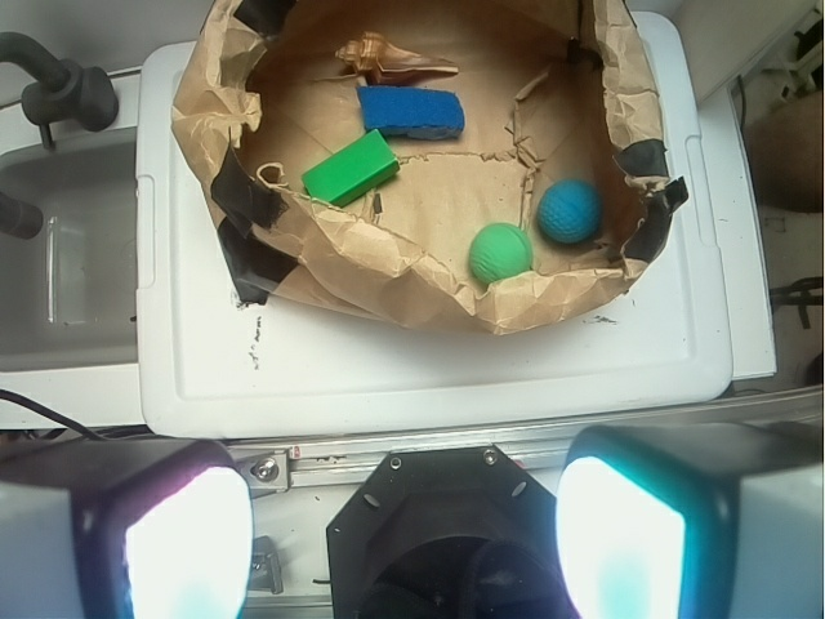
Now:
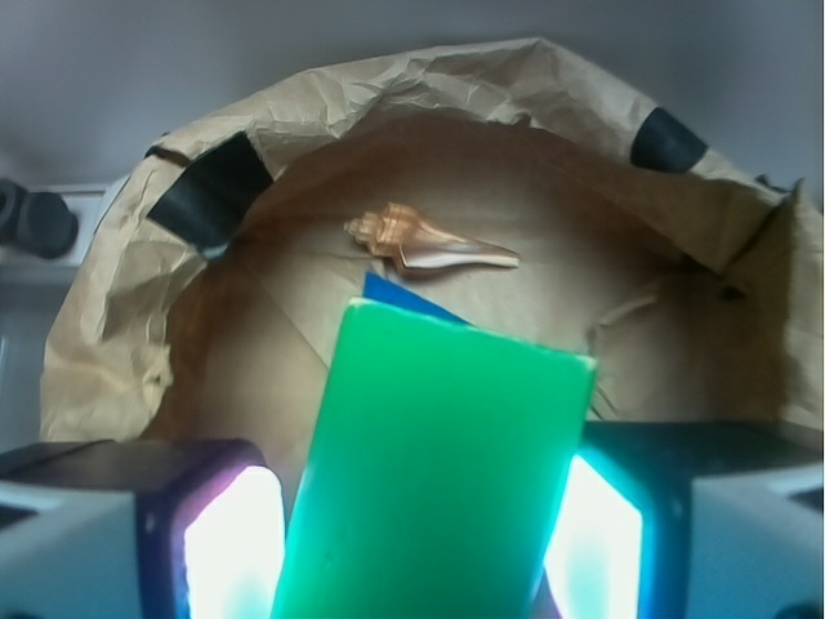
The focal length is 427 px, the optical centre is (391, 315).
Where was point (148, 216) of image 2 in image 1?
[234, 14]
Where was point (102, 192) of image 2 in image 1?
[139, 71]
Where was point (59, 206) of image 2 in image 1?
[108, 82]
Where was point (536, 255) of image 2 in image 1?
[470, 66]
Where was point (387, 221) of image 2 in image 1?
[365, 41]
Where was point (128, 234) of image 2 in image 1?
[225, 24]
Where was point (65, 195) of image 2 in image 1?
[109, 76]
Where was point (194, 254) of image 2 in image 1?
[261, 40]
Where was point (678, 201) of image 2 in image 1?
out of view
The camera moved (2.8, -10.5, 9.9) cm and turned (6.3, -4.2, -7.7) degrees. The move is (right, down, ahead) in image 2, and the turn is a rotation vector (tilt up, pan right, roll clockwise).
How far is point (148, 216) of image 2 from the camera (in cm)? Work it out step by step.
In image 1: (234, 14)
Lens distortion: too large to triangulate
Estimated depth: about 12.1 cm
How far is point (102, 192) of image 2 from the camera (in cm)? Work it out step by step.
In image 1: (139, 71)
Lens distortion: too large to triangulate
Estimated depth: about 25.4 cm
